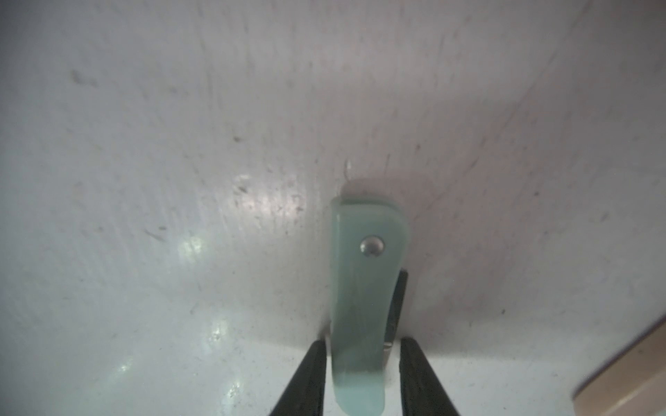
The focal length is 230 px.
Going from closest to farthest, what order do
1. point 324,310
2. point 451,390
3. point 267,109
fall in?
point 267,109
point 324,310
point 451,390

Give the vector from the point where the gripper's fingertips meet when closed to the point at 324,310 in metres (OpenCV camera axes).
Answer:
(-0.012, -0.017, -0.008)

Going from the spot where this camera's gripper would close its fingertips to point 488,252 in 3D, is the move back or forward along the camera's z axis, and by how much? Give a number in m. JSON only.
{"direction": "back", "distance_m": 0.021}

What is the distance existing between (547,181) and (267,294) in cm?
9.2

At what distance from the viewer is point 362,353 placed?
8.2cm

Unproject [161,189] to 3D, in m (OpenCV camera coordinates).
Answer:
(-0.052, -0.006, 0.066)

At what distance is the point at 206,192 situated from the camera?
2.62 inches

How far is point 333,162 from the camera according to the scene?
62 mm

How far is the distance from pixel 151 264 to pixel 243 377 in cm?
6.4

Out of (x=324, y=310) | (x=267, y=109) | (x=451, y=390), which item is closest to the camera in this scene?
(x=267, y=109)

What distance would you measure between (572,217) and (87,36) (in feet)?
0.423

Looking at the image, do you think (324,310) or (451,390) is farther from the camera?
(451,390)

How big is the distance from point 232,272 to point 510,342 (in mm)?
108

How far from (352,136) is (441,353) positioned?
0.292 feet

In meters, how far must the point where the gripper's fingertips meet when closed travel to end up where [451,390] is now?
0.053

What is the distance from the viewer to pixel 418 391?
0.066 meters

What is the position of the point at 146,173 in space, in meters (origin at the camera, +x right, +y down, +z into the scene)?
(-0.054, -0.010, 0.064)

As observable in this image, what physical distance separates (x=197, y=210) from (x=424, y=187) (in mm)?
66

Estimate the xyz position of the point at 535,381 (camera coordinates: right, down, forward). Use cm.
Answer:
(8.5, 6.9, 10.2)

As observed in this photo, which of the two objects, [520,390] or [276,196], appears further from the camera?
[520,390]

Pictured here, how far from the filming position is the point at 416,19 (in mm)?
49

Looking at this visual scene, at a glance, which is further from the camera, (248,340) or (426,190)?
(248,340)

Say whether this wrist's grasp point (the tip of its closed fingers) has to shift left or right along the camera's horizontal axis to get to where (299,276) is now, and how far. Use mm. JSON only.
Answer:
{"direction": "left", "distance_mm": 19}

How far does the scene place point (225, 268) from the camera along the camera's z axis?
0.259 feet

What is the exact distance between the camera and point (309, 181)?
0.065m

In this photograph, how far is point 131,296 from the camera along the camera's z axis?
8.6 centimetres

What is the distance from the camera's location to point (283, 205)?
68 millimetres
